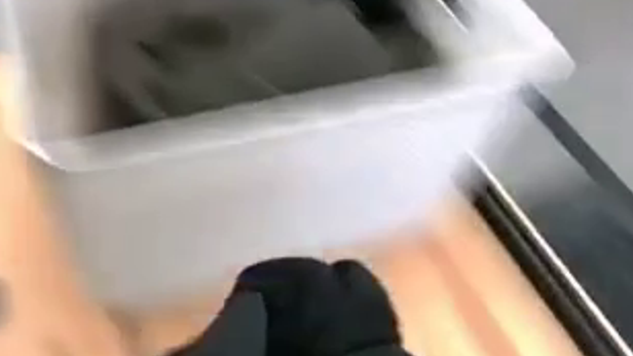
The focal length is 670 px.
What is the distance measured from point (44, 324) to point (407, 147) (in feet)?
1.058

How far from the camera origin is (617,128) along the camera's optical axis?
206.2 cm

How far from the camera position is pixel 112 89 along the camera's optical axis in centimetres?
46.4

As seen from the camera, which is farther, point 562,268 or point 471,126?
point 562,268

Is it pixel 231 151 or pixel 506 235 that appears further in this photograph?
pixel 506 235

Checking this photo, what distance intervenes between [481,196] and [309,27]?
29.8 centimetres

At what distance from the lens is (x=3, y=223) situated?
0.576 m

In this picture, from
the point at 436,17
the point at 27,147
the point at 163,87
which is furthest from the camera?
the point at 436,17

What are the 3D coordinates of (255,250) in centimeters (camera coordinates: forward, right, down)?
(52.0, -4.9, 5.7)

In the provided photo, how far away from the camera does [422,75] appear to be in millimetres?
513

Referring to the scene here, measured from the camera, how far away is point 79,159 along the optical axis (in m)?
0.370

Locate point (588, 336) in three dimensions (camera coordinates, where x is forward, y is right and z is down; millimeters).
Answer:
(596, 230, 136)

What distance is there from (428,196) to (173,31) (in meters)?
0.246

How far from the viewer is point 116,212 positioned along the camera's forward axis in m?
0.414

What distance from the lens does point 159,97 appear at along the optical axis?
44.7 cm

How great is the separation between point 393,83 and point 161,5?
177mm

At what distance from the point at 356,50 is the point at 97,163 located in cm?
19.6

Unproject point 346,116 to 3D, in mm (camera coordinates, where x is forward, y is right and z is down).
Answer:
(433, 17, -39)

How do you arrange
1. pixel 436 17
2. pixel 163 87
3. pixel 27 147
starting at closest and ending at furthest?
pixel 27 147
pixel 163 87
pixel 436 17

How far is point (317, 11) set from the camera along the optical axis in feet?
1.555

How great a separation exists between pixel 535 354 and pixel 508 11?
28.4cm

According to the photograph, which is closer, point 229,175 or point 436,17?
point 229,175

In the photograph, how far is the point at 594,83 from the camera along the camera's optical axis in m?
2.183
